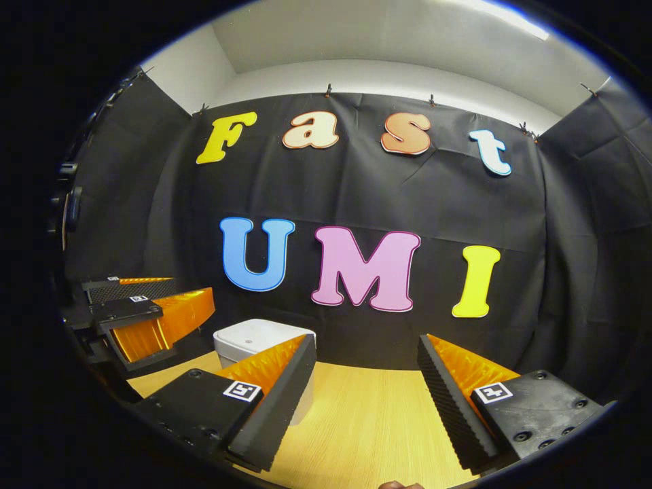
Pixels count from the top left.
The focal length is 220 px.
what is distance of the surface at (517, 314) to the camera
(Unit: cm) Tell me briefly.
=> 54.5 cm from the camera.
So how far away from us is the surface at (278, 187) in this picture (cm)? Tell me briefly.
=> It's about 75.8 cm away.
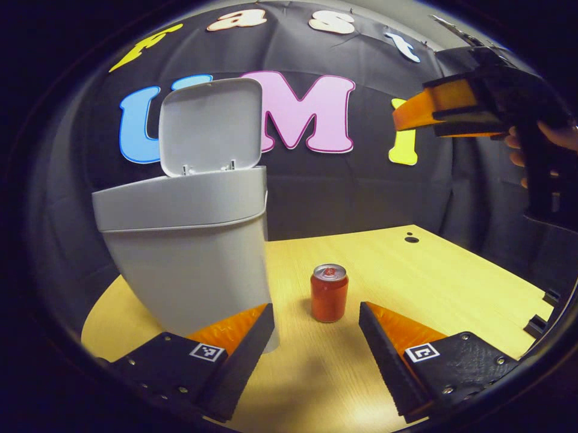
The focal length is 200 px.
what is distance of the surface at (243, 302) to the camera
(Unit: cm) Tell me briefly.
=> 18.4 cm from the camera.
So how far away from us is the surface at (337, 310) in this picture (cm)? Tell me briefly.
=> It's about 29.0 cm away.
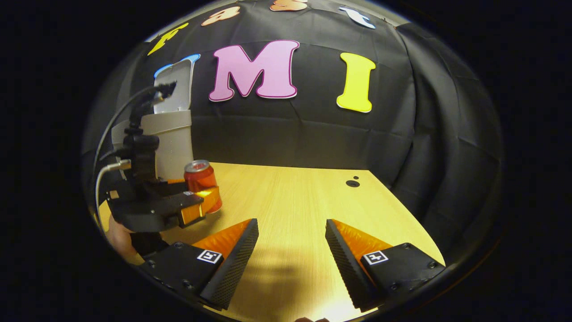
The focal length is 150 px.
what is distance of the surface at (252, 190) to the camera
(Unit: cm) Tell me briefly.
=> 42.7 cm from the camera.
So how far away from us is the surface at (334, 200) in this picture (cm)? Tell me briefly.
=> It's about 39.4 cm away.
